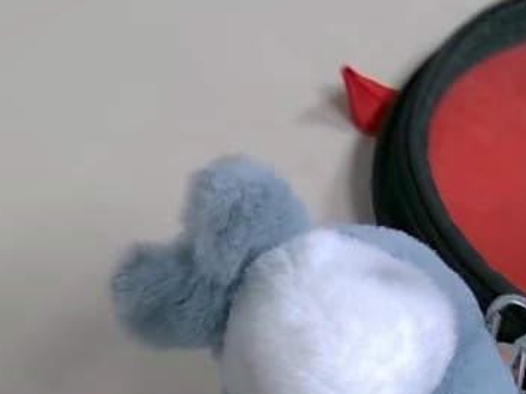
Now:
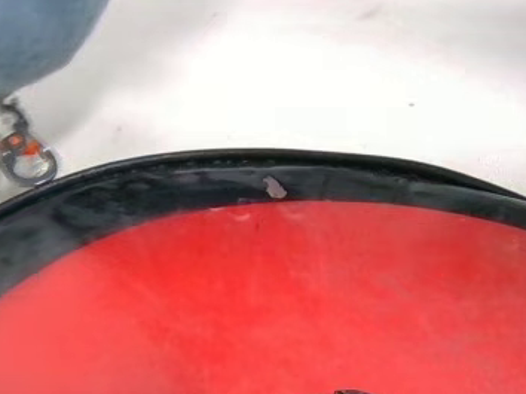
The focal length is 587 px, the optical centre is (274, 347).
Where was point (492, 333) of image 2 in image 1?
out of view
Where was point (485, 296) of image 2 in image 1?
out of view
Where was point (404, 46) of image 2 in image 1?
out of view
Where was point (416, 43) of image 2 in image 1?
out of view
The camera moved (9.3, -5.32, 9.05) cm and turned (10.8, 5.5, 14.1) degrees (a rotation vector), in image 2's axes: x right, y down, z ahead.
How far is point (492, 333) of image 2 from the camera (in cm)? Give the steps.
Same point in image 1: out of view, so can't triangulate
Depth: about 12.1 cm
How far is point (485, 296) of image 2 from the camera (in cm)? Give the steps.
Same point in image 1: out of view, so can't triangulate
Depth: about 12.6 cm
